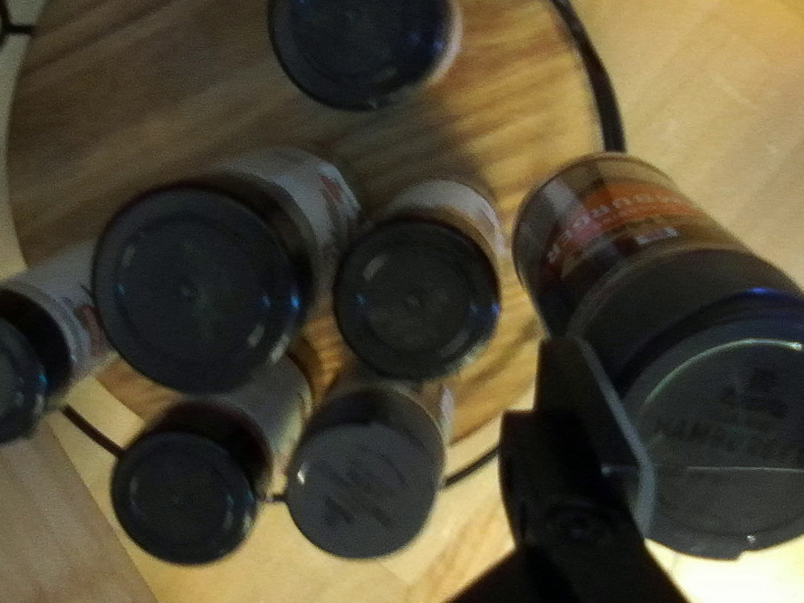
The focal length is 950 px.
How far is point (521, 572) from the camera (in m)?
0.114
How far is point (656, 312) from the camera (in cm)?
14.8
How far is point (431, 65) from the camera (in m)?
0.235
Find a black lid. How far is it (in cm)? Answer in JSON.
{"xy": [419, 288], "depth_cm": 25.0}
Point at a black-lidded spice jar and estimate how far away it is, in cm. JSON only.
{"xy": [220, 247], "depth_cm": 23.6}
